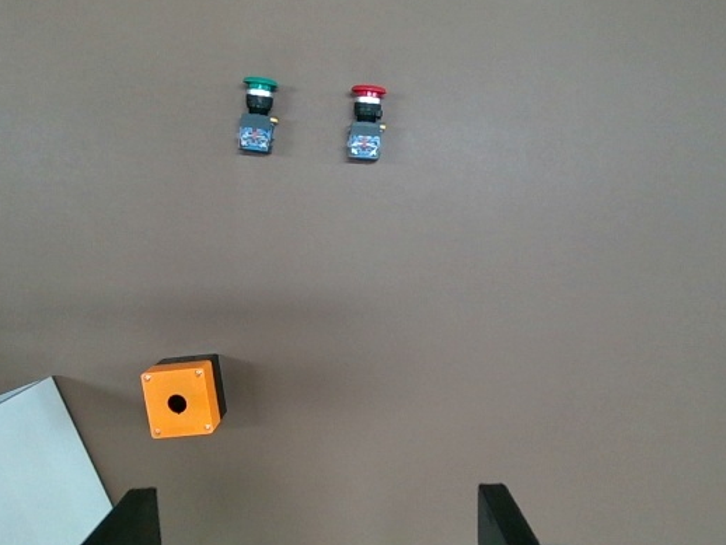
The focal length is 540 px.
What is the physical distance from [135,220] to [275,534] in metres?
0.433

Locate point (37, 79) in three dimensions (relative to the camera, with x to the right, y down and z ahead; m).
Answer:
(-0.373, -0.221, 0.620)

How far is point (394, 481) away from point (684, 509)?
371 mm

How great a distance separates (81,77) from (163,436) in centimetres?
42.0

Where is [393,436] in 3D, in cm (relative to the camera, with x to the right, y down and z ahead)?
(3.7, 20.5, 66.8)

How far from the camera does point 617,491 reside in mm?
673

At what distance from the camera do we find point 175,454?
67.2 cm

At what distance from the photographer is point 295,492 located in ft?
2.223

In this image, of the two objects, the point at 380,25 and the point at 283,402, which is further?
the point at 283,402

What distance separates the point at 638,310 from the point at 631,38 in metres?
0.307

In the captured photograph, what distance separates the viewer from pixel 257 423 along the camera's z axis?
667mm

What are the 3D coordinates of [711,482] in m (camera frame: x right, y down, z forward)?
(0.438, 0.265, 0.670)

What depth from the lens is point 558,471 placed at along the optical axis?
26.42 inches

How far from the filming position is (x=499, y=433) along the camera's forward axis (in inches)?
26.21

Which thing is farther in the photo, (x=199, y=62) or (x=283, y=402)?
(x=283, y=402)

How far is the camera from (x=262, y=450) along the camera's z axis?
67.1 cm

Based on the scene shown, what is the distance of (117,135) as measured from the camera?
2.059ft

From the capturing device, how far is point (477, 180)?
2.069ft

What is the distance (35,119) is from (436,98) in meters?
0.462

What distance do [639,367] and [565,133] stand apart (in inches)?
11.59
